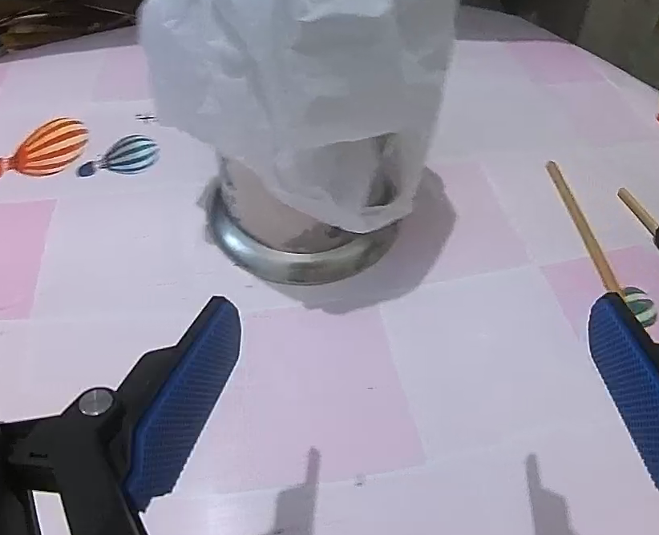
What's the distance from my viewpoint to point column 484, row 138?
Answer: 13.9 in
distance camera point column 236, row 110
Answer: 7.0 in
Who's closer to the camera, point column 501, row 527 or point column 590, row 384?
Answer: point column 501, row 527
distance from camera to point column 640, row 216?
Answer: 11.9 in
distance camera point column 529, row 409
Answer: 8.9 in
Depth reading at point column 348, row 442?
Answer: 8.6 in
